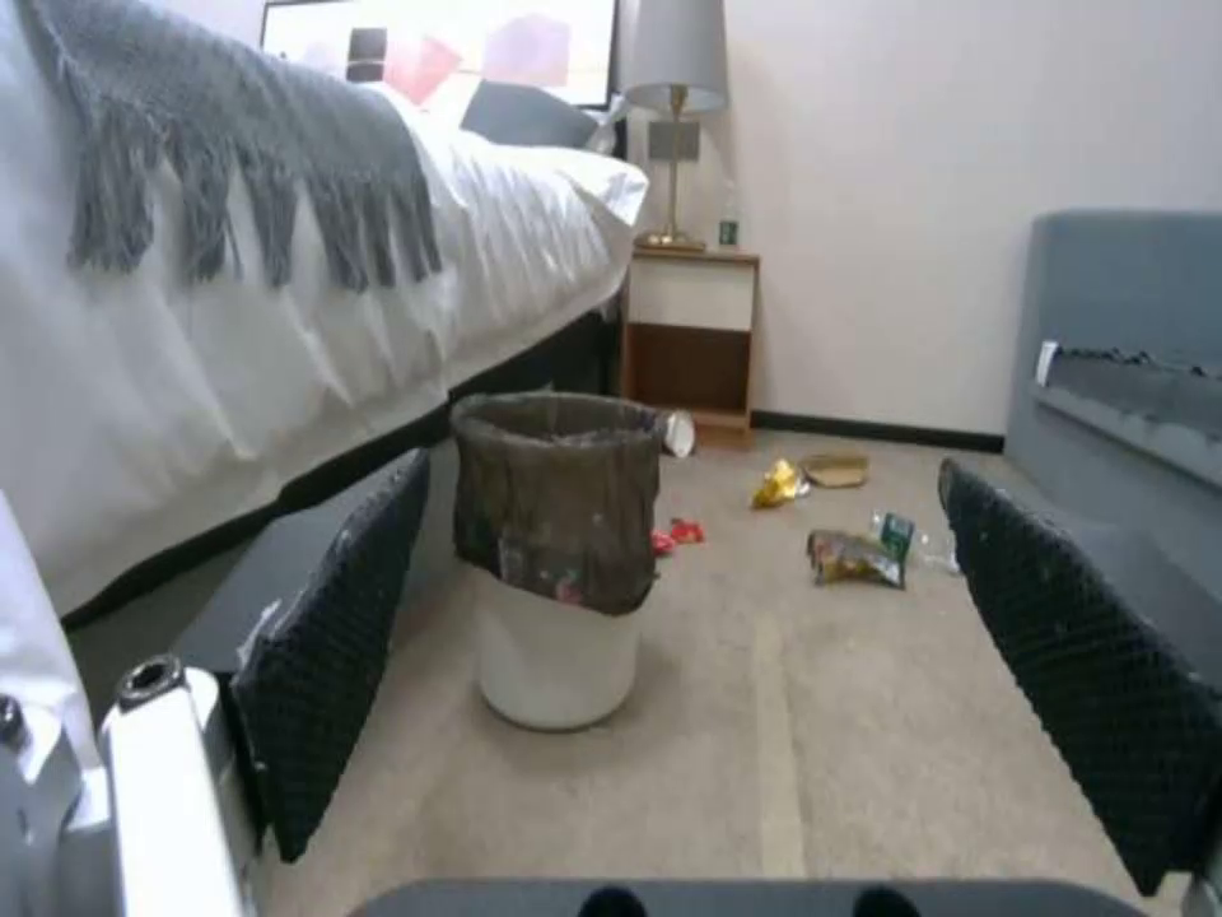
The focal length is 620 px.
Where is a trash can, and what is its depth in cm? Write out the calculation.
Pixel: (558, 469)
Edges: (466, 561), (654, 561)
Span in the image = 654 - 466 = 188 px
Actual span ≈ 19.9 cm
Depth = focal length × actual span / span in the image = 620 × 19.9 / 188 = 65.6 cm
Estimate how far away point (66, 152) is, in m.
0.362
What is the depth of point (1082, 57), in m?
1.641
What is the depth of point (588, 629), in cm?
64.1
